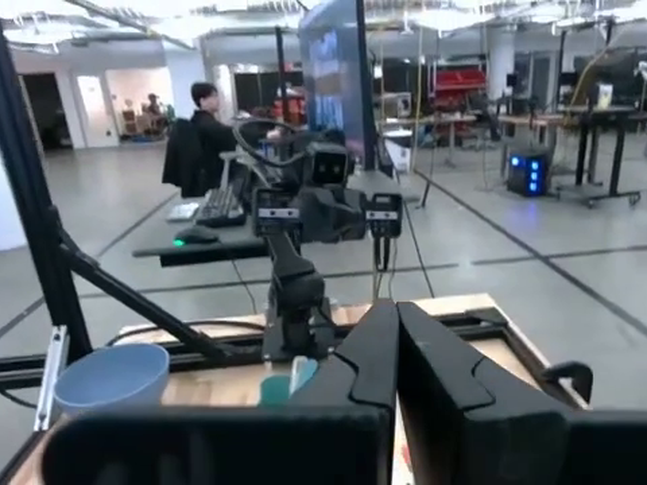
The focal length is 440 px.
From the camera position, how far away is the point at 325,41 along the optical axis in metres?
1.212

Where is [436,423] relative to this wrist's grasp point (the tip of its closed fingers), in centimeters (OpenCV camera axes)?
(0.0, 1.0, -3.9)

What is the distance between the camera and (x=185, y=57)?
16.501ft

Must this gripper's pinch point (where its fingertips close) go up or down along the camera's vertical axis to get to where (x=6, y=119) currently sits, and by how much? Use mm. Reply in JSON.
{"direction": "up", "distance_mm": 181}

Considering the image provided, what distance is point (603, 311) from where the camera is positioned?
257.1cm

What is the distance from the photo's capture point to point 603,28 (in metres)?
4.802

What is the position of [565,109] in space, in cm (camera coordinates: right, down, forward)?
(253.6, -139.3, 442.3)

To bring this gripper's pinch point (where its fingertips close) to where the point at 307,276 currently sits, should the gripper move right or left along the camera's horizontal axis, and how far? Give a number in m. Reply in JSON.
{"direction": "left", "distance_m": 0.043}

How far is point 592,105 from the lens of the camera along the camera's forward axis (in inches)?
165.44

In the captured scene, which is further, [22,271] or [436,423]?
[22,271]

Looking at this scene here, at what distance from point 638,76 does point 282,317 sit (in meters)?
4.905

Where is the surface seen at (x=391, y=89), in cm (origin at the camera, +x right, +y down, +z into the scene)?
(82.9, -184.8, 527.6)

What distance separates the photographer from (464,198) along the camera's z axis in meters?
5.063

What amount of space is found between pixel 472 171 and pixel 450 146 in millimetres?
464

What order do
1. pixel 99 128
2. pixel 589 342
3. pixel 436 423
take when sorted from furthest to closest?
pixel 99 128
pixel 589 342
pixel 436 423

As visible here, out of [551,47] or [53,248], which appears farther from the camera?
[551,47]

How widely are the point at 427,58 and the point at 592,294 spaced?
11.561 feet

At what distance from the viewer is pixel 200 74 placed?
5.091m

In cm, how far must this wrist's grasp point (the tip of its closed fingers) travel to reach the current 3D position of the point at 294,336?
66.5

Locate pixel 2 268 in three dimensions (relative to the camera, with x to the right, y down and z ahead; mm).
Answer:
(-2734, 225, 3934)

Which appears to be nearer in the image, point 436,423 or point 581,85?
point 436,423

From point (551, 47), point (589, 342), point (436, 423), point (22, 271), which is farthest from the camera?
point (551, 47)

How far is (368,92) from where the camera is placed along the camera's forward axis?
1003 mm

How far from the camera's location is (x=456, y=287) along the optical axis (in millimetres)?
3042

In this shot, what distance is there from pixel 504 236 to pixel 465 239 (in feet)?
1.205

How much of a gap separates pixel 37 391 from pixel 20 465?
0.188 metres

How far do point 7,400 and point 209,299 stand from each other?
7.499 feet
